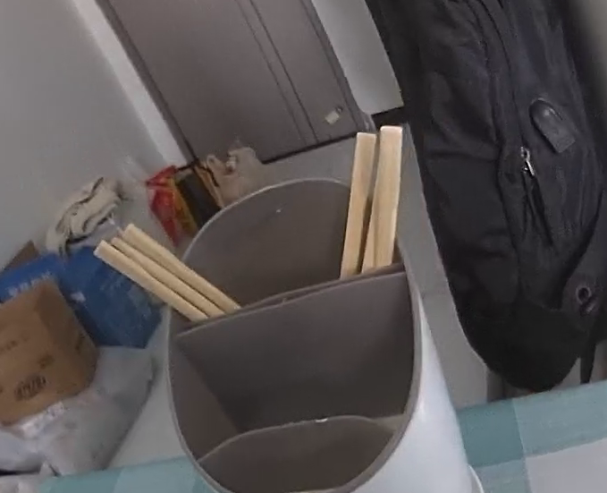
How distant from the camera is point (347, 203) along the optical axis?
9.05 inches

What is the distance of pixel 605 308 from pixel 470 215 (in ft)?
0.504

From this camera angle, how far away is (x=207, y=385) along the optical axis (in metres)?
0.240

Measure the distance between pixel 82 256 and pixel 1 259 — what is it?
26.1 cm

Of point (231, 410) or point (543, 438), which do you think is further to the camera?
point (543, 438)

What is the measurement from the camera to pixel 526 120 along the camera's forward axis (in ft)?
1.212

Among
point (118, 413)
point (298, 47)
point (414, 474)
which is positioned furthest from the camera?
point (298, 47)

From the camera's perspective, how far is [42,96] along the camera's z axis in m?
1.844

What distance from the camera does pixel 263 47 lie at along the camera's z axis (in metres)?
2.399

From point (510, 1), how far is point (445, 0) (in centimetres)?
4.7

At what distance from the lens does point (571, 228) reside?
406mm

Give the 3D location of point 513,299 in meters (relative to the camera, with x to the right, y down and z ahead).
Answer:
(0.182, 0.036, 0.454)

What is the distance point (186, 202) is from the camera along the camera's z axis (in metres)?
1.984

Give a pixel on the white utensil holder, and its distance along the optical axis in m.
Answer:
(349, 454), 0.192 m

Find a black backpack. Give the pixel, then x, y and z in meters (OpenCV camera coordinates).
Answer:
(501,131), at (0.141, -0.089, 0.374)

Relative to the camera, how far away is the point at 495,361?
1.741 ft

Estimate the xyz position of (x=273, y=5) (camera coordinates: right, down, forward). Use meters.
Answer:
(-0.090, -1.087, 2.295)

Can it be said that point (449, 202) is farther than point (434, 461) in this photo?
Yes

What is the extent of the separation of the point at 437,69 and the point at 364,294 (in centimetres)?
23.8
